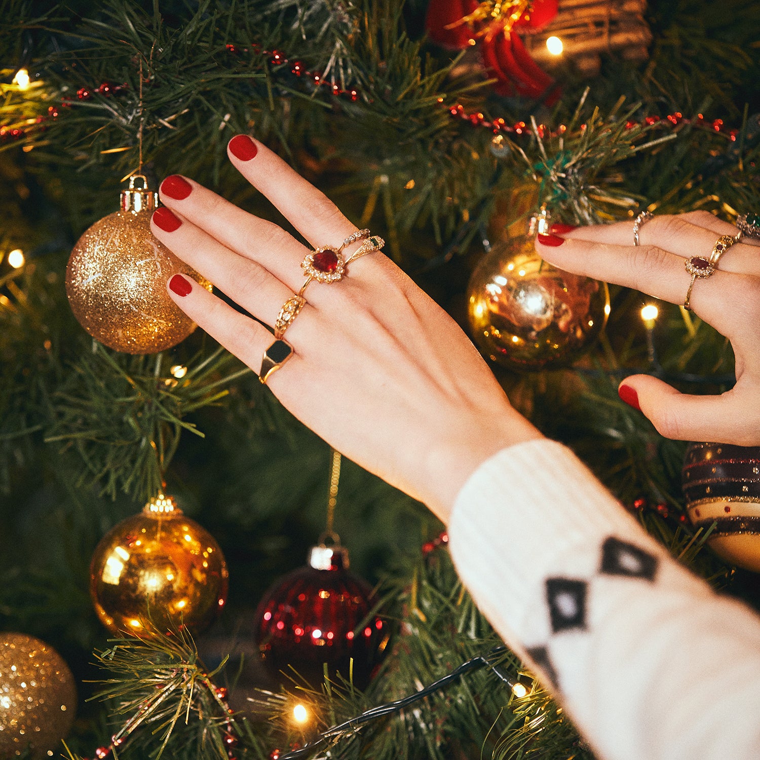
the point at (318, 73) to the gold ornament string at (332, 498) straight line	26.2cm
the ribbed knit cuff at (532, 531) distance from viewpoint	38.3cm
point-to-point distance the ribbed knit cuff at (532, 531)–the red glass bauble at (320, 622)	18.2cm
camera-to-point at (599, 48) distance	51.0cm
